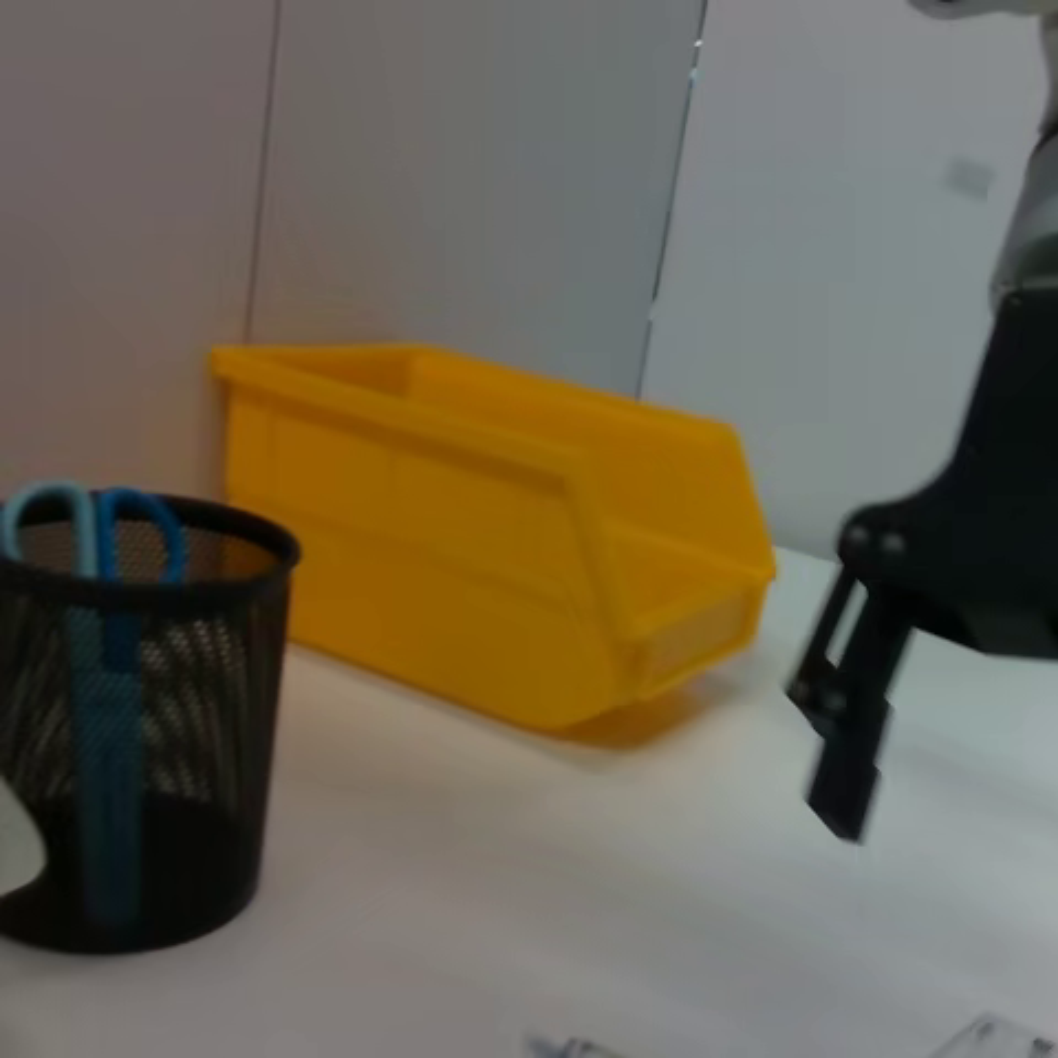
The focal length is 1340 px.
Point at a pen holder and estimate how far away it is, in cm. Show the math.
Location: (133, 750)
Edge pixels: (149, 492), (149, 948)
Apparent span = 948 - 492 = 456 px
Real span ≈ 12.7 cm
Distance = focal length · real span / apparent span = 1340 · 12.7 / 456 = 37.3 cm
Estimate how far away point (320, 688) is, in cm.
53.9
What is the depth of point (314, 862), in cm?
41.3
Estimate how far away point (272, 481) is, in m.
0.561
